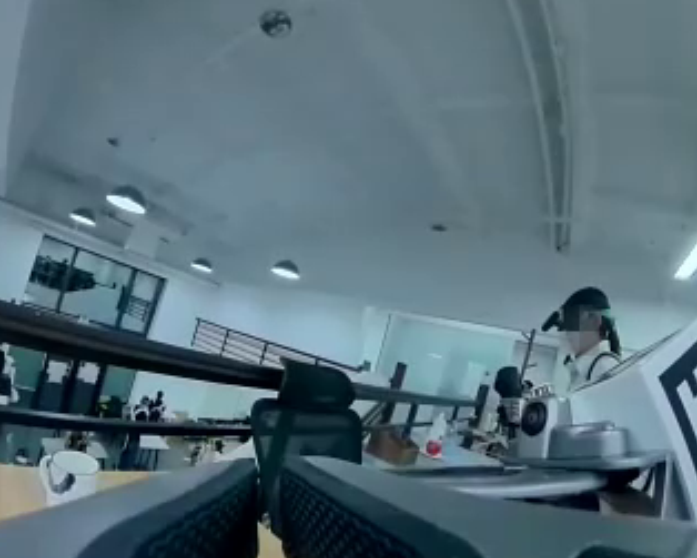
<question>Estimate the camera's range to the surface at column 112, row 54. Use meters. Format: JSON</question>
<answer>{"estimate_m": 2.44}</answer>
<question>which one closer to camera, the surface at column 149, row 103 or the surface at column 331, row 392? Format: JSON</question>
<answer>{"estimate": "surface at column 331, row 392"}</answer>
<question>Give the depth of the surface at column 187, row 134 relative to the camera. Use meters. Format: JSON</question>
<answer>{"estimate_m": 3.66}</answer>
